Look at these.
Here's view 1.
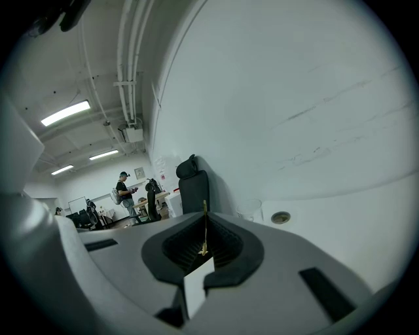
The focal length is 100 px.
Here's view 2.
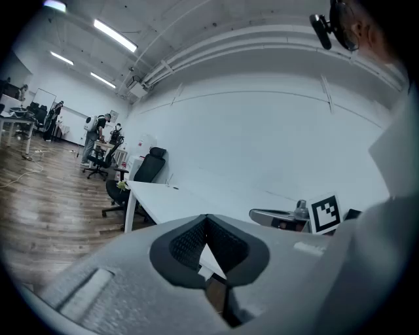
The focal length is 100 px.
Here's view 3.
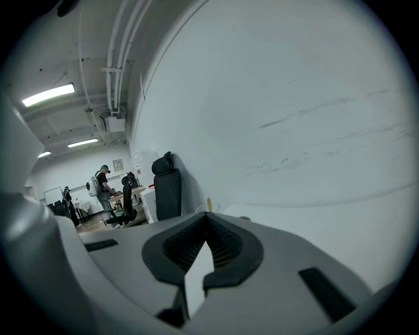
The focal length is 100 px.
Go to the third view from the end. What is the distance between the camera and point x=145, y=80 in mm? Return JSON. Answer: {"result_mm": 1608}
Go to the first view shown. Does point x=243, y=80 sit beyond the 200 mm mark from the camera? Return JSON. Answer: {"result": true}
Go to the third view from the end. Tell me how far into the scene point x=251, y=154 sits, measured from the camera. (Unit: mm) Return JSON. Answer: {"result_mm": 447}
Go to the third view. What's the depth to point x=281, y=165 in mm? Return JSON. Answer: {"result_mm": 302}
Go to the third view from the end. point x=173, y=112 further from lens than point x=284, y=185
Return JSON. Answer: {"result": true}
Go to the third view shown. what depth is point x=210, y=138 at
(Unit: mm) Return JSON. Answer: {"result_mm": 501}
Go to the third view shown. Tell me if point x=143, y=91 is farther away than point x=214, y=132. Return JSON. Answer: {"result": true}
